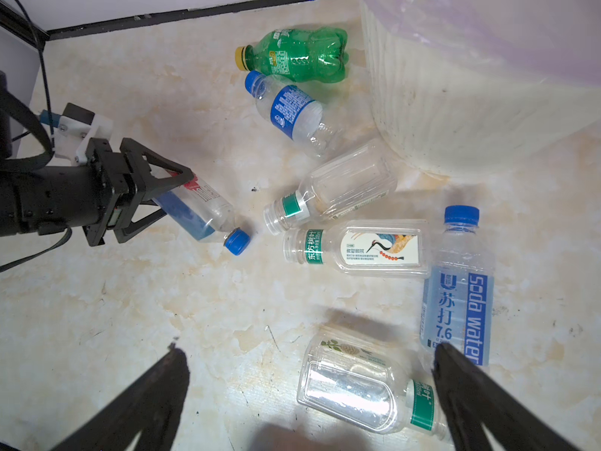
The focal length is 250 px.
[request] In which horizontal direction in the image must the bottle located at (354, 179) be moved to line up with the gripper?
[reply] Left
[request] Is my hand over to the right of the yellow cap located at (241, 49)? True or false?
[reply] True
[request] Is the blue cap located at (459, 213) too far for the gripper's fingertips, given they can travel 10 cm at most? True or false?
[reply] True
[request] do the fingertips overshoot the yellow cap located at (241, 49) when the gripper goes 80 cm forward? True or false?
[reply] True
